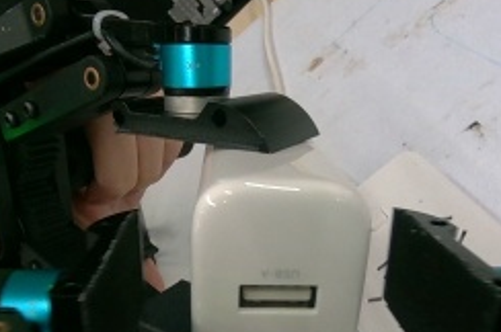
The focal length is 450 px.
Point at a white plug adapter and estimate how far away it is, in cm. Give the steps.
Location: (282, 218)
Edge pixels: (194, 285), (362, 285)
Apparent span = 362 - 194 = 168 px
Actual span ≈ 3.1 cm
Distance from the camera = focal length · actual span / apparent span = 450 · 3.1 / 168 = 8.3 cm
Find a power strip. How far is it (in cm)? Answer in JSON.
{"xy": [409, 185], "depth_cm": 25.2}
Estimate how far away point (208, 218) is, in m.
0.078
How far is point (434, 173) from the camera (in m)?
0.247
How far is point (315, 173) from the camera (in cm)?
8.1
